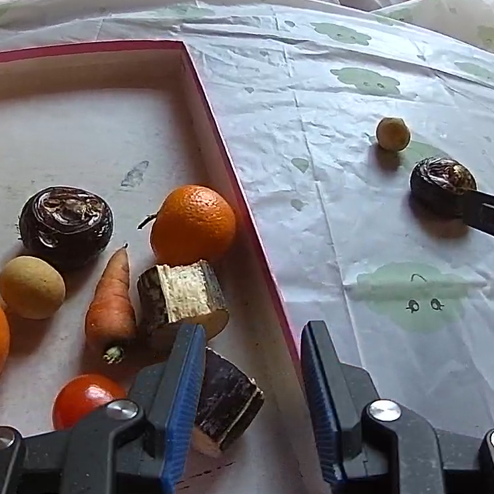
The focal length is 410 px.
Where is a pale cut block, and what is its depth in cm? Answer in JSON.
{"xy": [182, 297], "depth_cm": 14.6}
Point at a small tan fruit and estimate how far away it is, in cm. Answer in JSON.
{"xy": [31, 286], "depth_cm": 14.3}
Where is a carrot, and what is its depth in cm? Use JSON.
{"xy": [111, 306], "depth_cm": 15.0}
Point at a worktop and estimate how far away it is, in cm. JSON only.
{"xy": [394, 264], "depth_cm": 21.5}
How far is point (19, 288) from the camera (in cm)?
14.1
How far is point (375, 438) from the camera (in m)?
0.073
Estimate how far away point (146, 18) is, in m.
0.335
